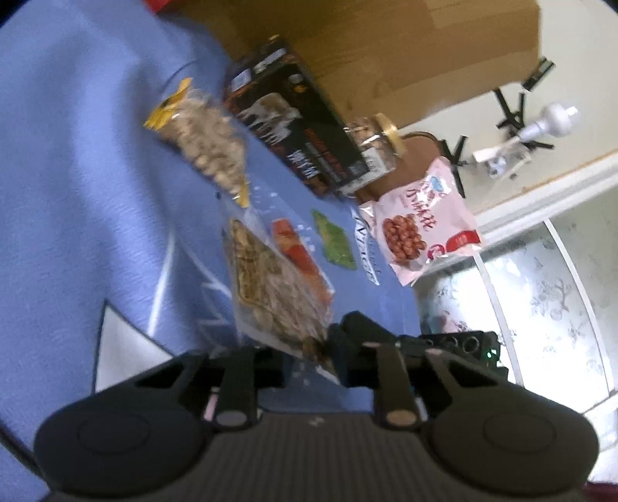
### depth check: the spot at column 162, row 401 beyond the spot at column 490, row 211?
no

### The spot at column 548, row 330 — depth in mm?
587 mm

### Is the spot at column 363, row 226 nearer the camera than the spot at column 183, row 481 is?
no

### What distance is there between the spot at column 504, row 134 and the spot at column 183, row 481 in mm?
755 mm

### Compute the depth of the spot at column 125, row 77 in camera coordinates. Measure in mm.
123 mm

